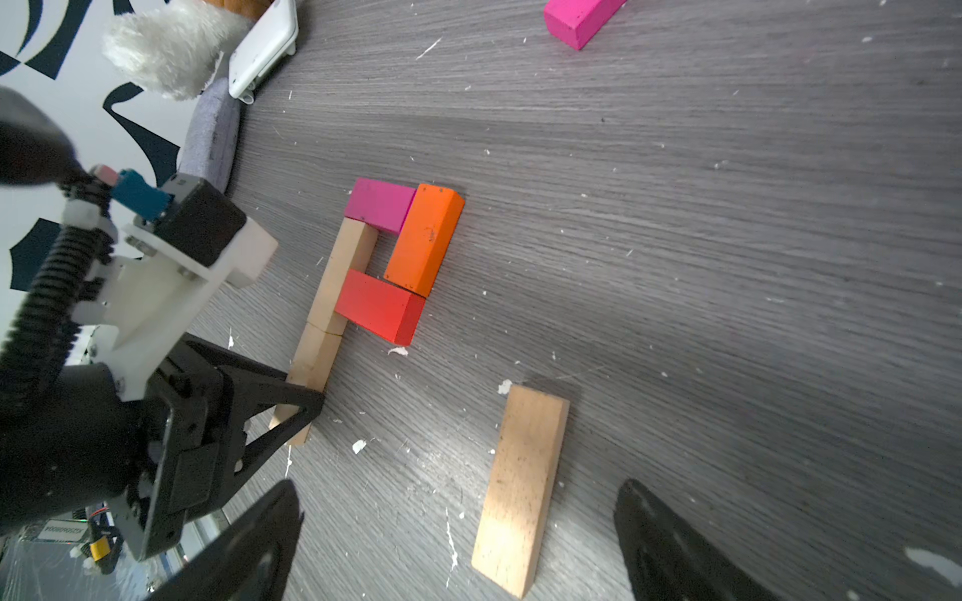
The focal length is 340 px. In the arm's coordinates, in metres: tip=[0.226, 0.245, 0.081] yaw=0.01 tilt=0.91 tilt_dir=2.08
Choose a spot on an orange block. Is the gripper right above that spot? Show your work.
Orange block: pixel (432, 216)
Spot straight below the gripper: (534, 470)
Offset right in the picture ≈ -0.053 m
Offset up in the picture ≈ 0.124 m
Picture right, in the arm's axes = (cos(yaw), sin(yaw)) = (cos(0.01), sin(0.01)) = (1.000, 0.010)
Picture up, in the arm's axes = (-sin(yaw), cos(yaw)) = (-0.010, 1.000)
Move = offset right × picture right + offset up × picture up = -0.053 × (1.000, 0.010) + 0.124 × (-0.010, 1.000) = (-0.054, 0.123) m
Target = tip + move = (0.226, 0.245) + (-0.054, 0.123) = (0.172, 0.368) m
Length of the move = √((-0.054)² + 0.123²) = 0.134 m
Lined up (within 0.02 m)? 0.134 ≥ 0.02, so no
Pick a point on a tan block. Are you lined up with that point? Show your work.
Tan block: pixel (536, 411)
Spot straight below the gripper: (534, 470)
Offset right in the picture ≈ 0.002 m
Offset up in the picture ≈ 0.021 m
Picture right, in the arm's axes = (cos(yaw), sin(yaw)) = (cos(0.01), sin(0.01)) = (1.000, 0.010)
Picture up, in the arm's axes = (-sin(yaw), cos(yaw)) = (-0.010, 1.000)
Move = offset right × picture right + offset up × picture up = 0.002 × (1.000, 0.010) + 0.021 × (-0.010, 1.000) = (0.002, 0.021) m
Target = tip + move = (0.226, 0.245) + (0.002, 0.021) = (0.228, 0.266) m
Length of the move = √(0.002² + 0.021²) = 0.021 m
Lined up (within 0.02 m)? 0.021 ≥ 0.02, so no
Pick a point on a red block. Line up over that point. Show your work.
Red block: pixel (379, 305)
Spot straight below the gripper: (534, 470)
Offset right in the picture ≈ -0.093 m
Offset up in the picture ≈ 0.079 m
Picture right, in the arm's axes = (cos(yaw), sin(yaw)) = (cos(0.01), sin(0.01)) = (1.000, 0.010)
Picture up, in the arm's axes = (-sin(yaw), cos(yaw)) = (-0.010, 1.000)
Move = offset right × picture right + offset up × picture up = -0.093 × (1.000, 0.010) + 0.079 × (-0.010, 1.000) = (-0.094, 0.078) m
Target = tip + move = (0.226, 0.245) + (-0.094, 0.078) = (0.132, 0.323) m
Length of the move = √((-0.094)² + 0.078²) = 0.122 m
Lined up before moving (within 0.02 m)? 0.122 ≥ 0.02, so no
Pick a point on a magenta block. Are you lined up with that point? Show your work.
Magenta block: pixel (379, 203)
Spot straight below the gripper: (534, 470)
Offset right in the picture ≈ -0.098 m
Offset up in the picture ≈ 0.146 m
Picture right, in the arm's axes = (cos(yaw), sin(yaw)) = (cos(0.01), sin(0.01)) = (1.000, 0.010)
Picture up, in the arm's axes = (-sin(yaw), cos(yaw)) = (-0.010, 1.000)
Move = offset right × picture right + offset up × picture up = -0.098 × (1.000, 0.010) + 0.146 × (-0.010, 1.000) = (-0.099, 0.145) m
Target = tip + move = (0.226, 0.245) + (-0.099, 0.145) = (0.127, 0.390) m
Length of the move = √((-0.099)² + 0.145²) = 0.176 m
Lined up (within 0.02 m)? 0.176 ≥ 0.02, so no
